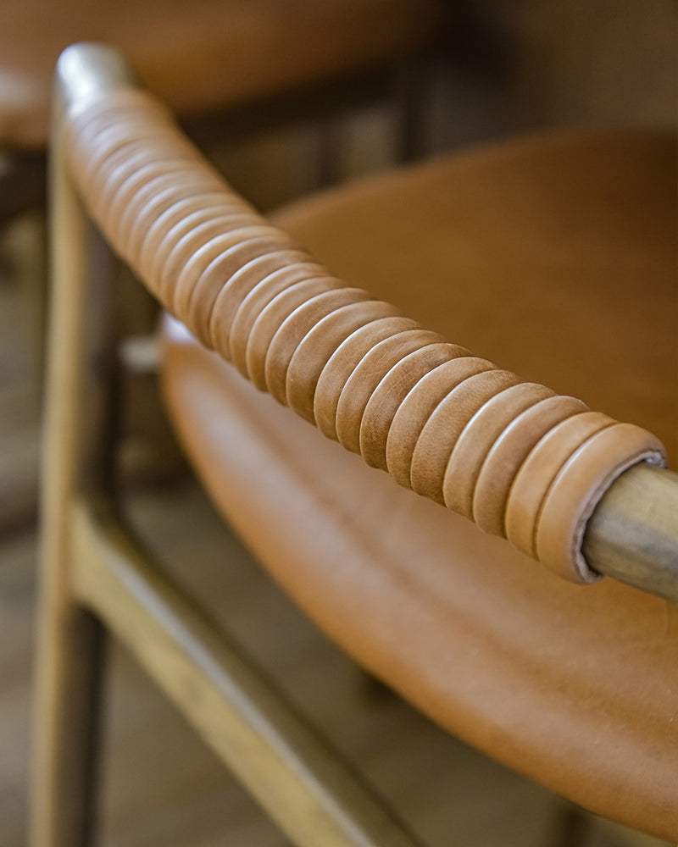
In the real scene, the spot at (552, 678) and the tan leather wrap seen at (345, 344) are separated by 12.8 cm, point to point.
From the viewpoint of this photo, the tan leather wrap seen at (345, 344) is 43.6 cm away.
Measured point to point, the wooden chair leg seen at (59, 488) and the spot at (650, 539) are 35.8 cm apart.
The camera sees the wooden chair leg seen at (59, 488) at a depth of 68.3 cm.
The distance from the camera to the spot at (552, 678) is 48.0 cm.
Measured from the camera, the spot at (404, 229) is 63.7 cm away.
The estimated distance from the spot at (445, 689) to the spot at (404, 229) is 21.7 cm.
